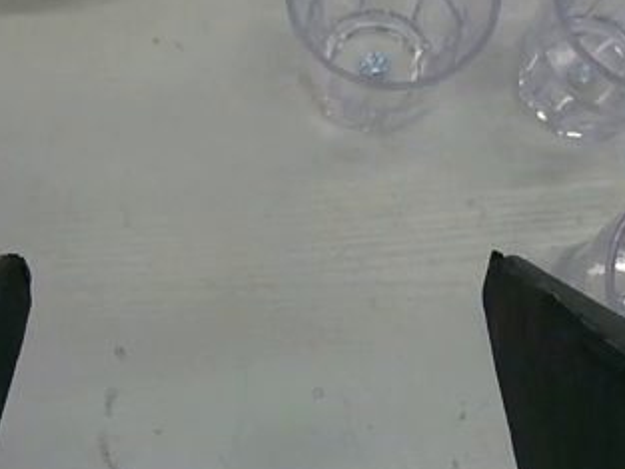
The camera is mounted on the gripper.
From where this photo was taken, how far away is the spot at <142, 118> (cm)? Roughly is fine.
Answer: 38cm.
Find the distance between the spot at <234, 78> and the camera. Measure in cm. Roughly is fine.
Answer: 39cm.
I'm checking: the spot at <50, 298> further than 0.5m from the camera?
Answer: Nope.
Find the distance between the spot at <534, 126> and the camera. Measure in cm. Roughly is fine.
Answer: 38cm.
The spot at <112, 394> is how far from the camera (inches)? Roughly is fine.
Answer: 14in.
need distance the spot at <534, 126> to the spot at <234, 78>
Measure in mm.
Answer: 150mm.
